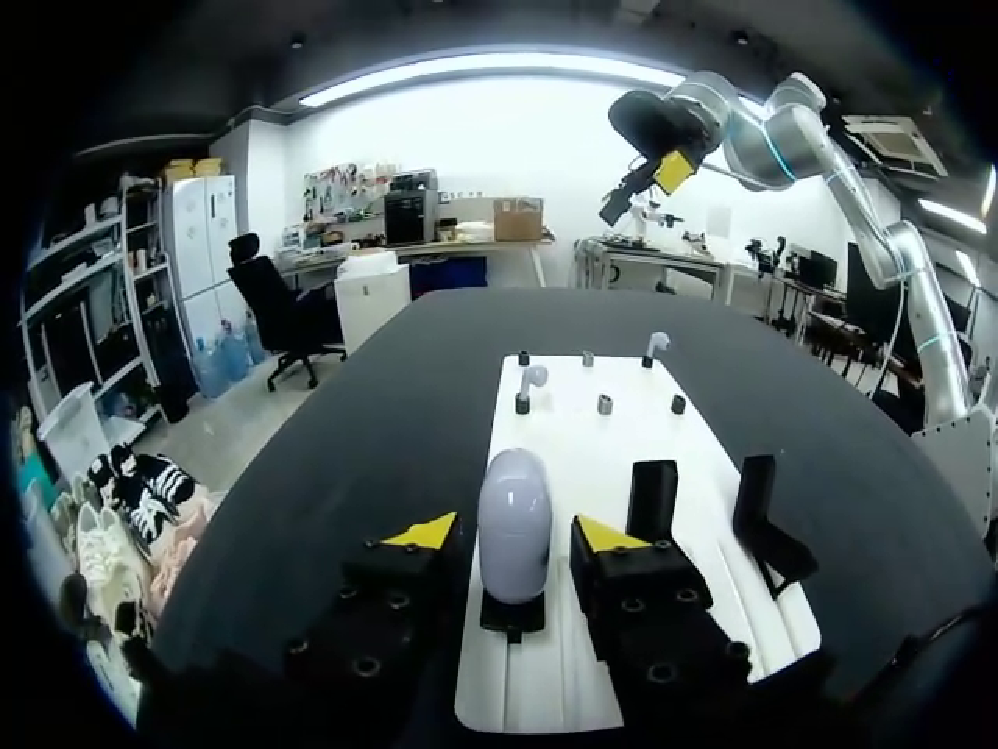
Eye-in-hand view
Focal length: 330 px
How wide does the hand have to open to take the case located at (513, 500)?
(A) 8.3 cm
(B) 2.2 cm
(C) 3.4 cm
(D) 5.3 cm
B
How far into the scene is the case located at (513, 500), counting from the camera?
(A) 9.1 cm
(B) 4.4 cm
A
